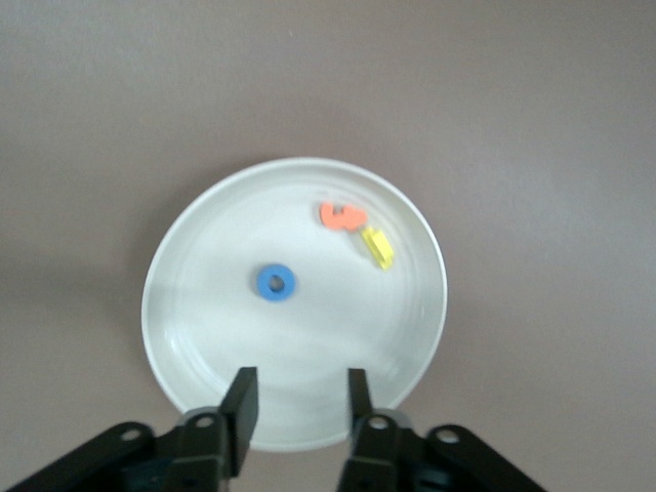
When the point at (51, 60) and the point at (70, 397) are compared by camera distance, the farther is the point at (70, 397).
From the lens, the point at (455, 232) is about 298 millimetres away.
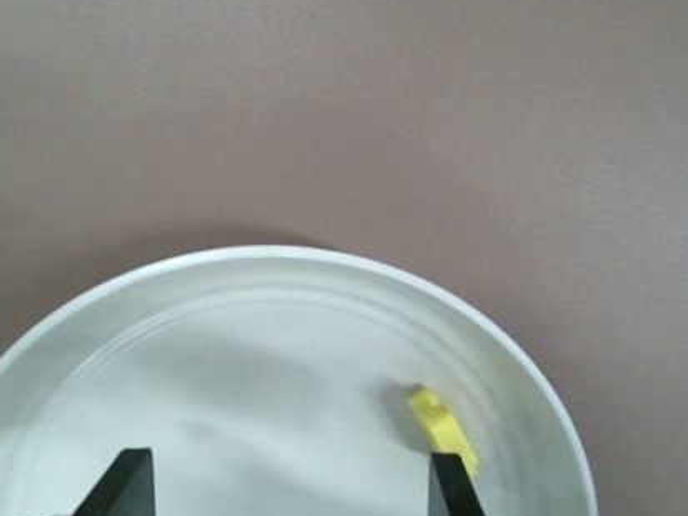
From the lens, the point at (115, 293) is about 174 millimetres away.
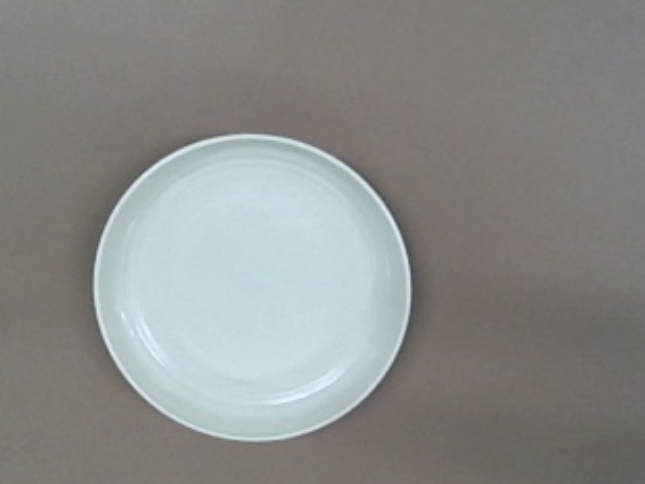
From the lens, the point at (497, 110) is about 507 millimetres away.
